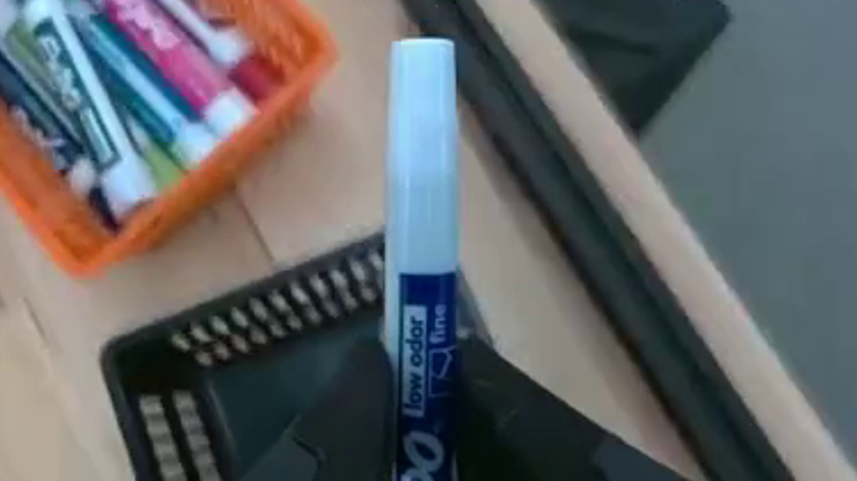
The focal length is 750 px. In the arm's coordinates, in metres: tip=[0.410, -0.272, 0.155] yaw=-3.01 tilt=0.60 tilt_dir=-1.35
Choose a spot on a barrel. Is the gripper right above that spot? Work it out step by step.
Barrel: pixel (418, 404)
Going straight down, the gripper lands at: (407, 392)
Gap right in the image ~ -0.001 m
Gap up in the image ~ -0.007 m
Image right, in the arm's axes = (cos(yaw), sin(yaw)) = (cos(-3.01), sin(-3.01)) = (-0.991, -0.131)
Image up, in the arm's axes = (-sin(yaw), cos(yaw)) = (0.131, -0.991)
Move = gap right * image right + gap up * image up = -0.001 * (-0.991, -0.131) + (-0.007) * (0.131, -0.991) = (0.000, 0.007) m
Goal = tip + move = (0.410, -0.272) + (0.000, 0.007) = (0.410, -0.265) m
Length of the move = sqrt(0.000**2 + 0.007**2) = 0.007 m
Lined up (within 0.02 m)? 0.007 < 0.02, so yes
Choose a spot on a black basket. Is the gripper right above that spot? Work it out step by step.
Black basket: pixel (266, 360)
Going straight down, the gripper lands at: (407, 392)
Gap right in the image ~ -0.050 m
Gap up in the image ~ 0.011 m
Image right, in the arm's axes = (cos(yaw), sin(yaw)) = (cos(-3.01), sin(-3.01)) = (-0.991, -0.131)
Image up, in the arm's axes = (-sin(yaw), cos(yaw)) = (0.131, -0.991)
Move = gap right * image right + gap up * image up = -0.050 * (-0.991, -0.131) + 0.011 * (0.131, -0.991) = (0.051, -0.004) m
Goal = tip + move = (0.410, -0.272) + (0.051, -0.004) = (0.461, -0.276) m
Length of the move = sqrt(0.051**2 + (-0.004)**2) = 0.051 m
Lined up (within 0.02 m)? 0.051 >= 0.02, so no
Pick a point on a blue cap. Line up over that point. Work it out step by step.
Blue cap: pixel (420, 234)
Going straight down, the gripper lands at: (407, 392)
Gap right in the image ~ 0.000 m
Gap up in the image ~ 0.014 m
Image right, in the arm's axes = (cos(yaw), sin(yaw)) = (cos(-3.01), sin(-3.01)) = (-0.991, -0.131)
Image up, in the arm's axes = (-sin(yaw), cos(yaw)) = (0.131, -0.991)
Move = gap right * image right + gap up * image up = 0.000 * (-0.991, -0.131) + 0.014 * (0.131, -0.991) = (0.002, -0.014) m
Goal = tip + move = (0.410, -0.272) + (0.002, -0.014) = (0.412, -0.286) m
Length of the move = sqrt(0.002**2 + (-0.014)**2) = 0.014 m
Lined up before moving (within 0.02 m)? 0.014 < 0.02, so yes
